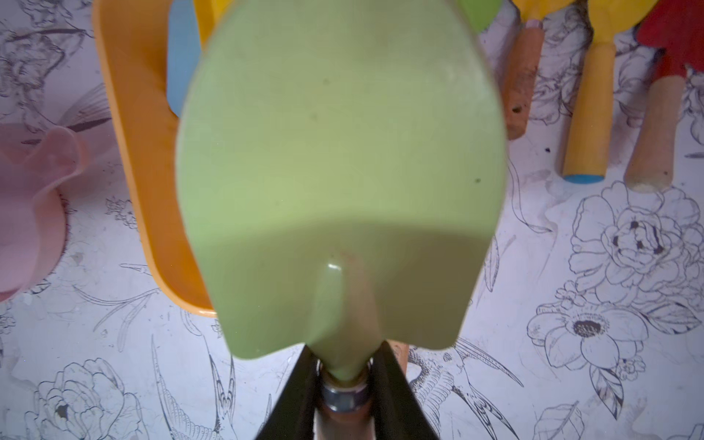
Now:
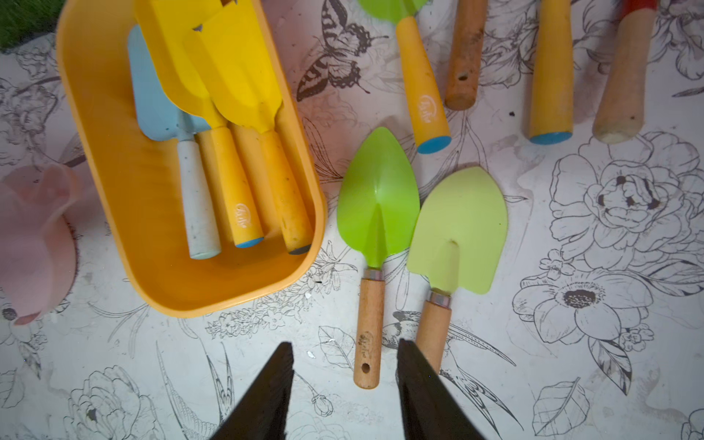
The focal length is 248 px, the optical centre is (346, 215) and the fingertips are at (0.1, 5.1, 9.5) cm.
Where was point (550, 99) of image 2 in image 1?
[590, 143]
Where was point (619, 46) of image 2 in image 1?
[653, 106]
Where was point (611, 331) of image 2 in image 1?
[610, 361]
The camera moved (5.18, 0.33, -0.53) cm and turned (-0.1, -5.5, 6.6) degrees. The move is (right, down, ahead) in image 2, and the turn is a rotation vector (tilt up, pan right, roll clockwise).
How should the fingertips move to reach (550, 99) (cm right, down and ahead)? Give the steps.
Same point in image 1: (590, 143)
Lens distortion: small
With the camera's turn undone = (590, 143) rotated by (0.1, 5.5, -6.6) degrees = (630, 103)
Shift in x = 630 - 550 = 80 px
Pixels from centre = 630 - 346 = 284 px
Depth = (focal length · move right - pixels from centre · move ahead) / shift = (248 · 5.18 - 284 · (-0.53)) / 80 = (1284.64 - (-150.52)) / 80 = 1435.16 / 80 = 17.9 cm
Right of the camera ≈ 14.9 cm
Down from the camera ≈ -7.9 cm
From the fingertips = (right, down, depth) - fingertips = (14.9, -7.9, 17.9) - (0.1, 5.1, 9.5) = (14.8, -13.0, 8.4) cm
Between the fingers? no
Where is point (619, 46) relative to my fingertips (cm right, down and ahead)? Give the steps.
Same point in image 1: (653, 106)
Lens distortion: small
With the camera's turn undone = (653, 106) rotated by (0.1, 5.5, -6.6) degrees = (704, 50)
Shift in x = 704 - 619 = 85 px
Pixels from centre = 704 - 346 = 358 px
Depth = (focal length · move right - pixels from centre · move ahead) / shift = (248 · 5.18 - 358 · (-0.53)) / 85 = (1284.64 - (-189.74)) / 85 = 1474.38 / 85 = 17.3 cm
Right of the camera ≈ 19.2 cm
Down from the camera ≈ -11.0 cm
From the fingertips = (right, down, depth) - fingertips = (19.2, -11.0, 17.3) - (0.1, 5.1, 9.5) = (19.1, -16.1, 7.8) cm
Between the fingers? no
